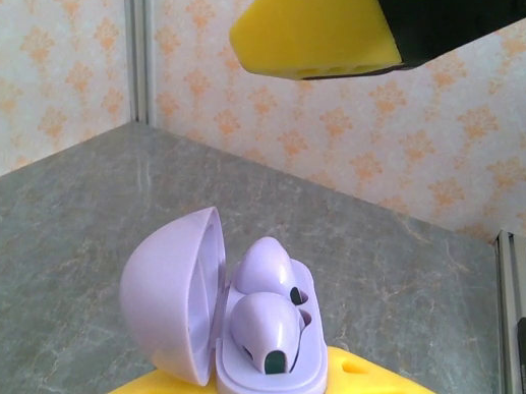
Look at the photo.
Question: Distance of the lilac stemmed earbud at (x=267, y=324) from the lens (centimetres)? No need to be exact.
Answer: 7

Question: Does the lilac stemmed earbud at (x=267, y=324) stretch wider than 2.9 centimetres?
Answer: no

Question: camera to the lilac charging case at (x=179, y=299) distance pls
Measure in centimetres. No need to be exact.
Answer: 6

